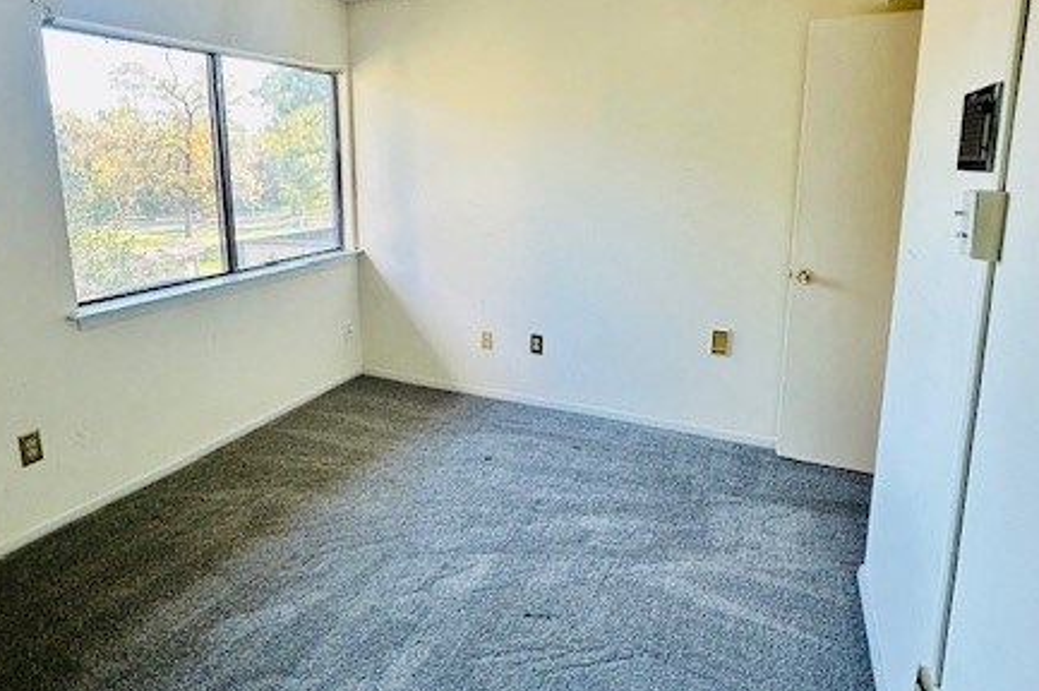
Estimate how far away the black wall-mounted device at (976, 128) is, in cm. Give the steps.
Endpoints: (983, 86), (975, 172)
Actual span ≈ 16.0 cm
Span in the image = √((983 - 975)² + (172 - 86)²) = 86 px
Focal length ≈ 630 px
Depth = focal length × actual span / span in the image = 630 × 16.0 / 86 = 117.2 cm
